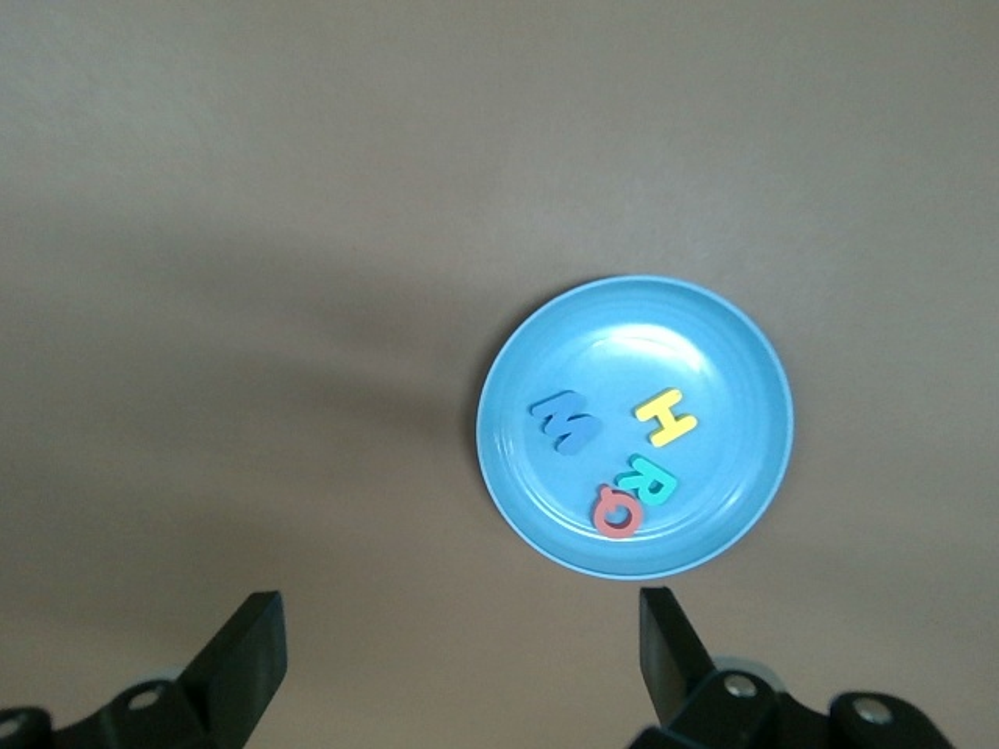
The horizontal offset in the image from the tool tip to the blue plate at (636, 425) is 3.9in to the right.
The depth of the blue plate is 15.5in.
